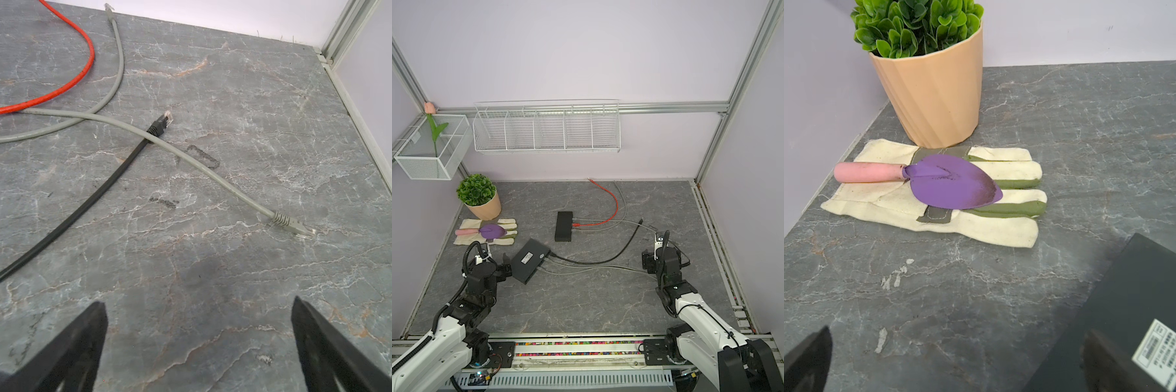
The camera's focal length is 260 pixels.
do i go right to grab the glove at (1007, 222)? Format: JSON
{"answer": true}
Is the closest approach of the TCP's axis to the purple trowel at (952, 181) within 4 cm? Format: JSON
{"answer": true}
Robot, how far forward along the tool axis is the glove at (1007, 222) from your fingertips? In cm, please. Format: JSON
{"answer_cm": 15.4}
